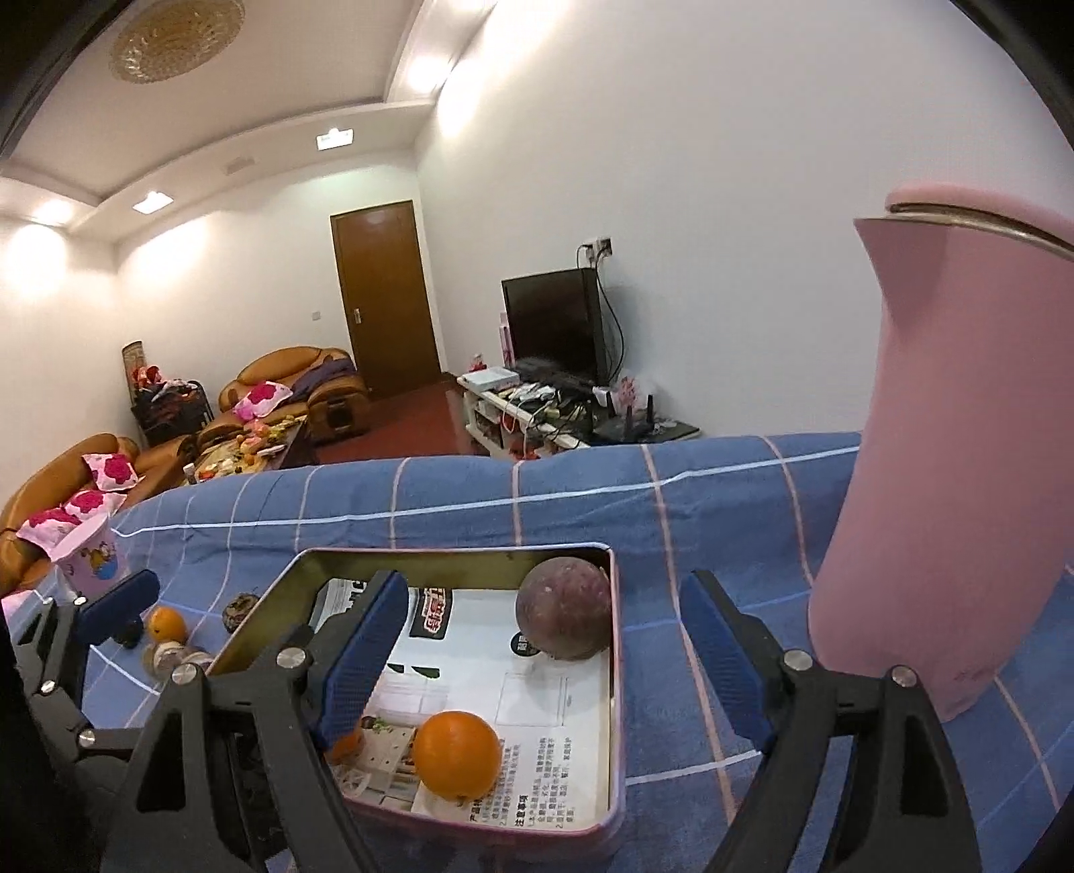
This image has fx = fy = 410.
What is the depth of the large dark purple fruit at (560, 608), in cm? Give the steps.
Real size ≈ 4.6 cm
Edges: (515, 608), (611, 608)
Size in the image = 611 - 515 = 96 px
Depth = focal length × real size / size in the image = 410 × 4.6 / 96 = 19.6 cm
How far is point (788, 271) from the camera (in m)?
0.83
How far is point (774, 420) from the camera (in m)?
1.03
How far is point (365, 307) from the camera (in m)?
3.81
